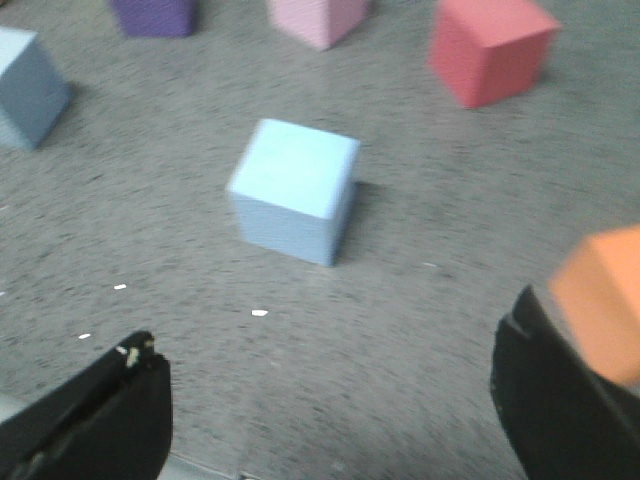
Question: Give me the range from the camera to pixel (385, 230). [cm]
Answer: about 33.1cm

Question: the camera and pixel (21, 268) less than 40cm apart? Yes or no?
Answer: yes

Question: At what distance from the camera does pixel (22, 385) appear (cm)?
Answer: about 27.7cm

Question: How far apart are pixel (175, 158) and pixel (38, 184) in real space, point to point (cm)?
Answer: about 9.5cm

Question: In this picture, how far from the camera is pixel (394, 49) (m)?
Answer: about 0.428m

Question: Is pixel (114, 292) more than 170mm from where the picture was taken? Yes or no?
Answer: yes

